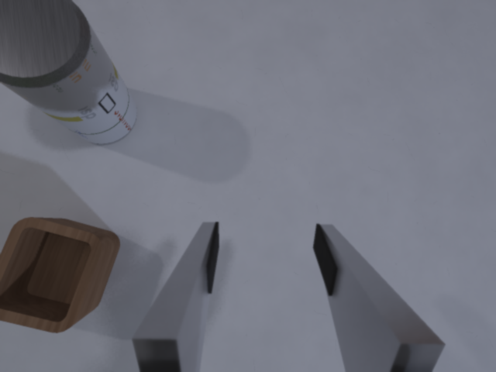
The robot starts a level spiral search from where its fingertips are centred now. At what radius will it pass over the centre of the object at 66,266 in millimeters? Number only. 156
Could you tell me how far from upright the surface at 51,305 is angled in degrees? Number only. 0
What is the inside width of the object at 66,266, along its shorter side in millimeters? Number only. 53
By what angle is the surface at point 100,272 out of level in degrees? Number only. 90
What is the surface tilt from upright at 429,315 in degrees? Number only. 90
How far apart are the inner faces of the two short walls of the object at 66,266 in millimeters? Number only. 61
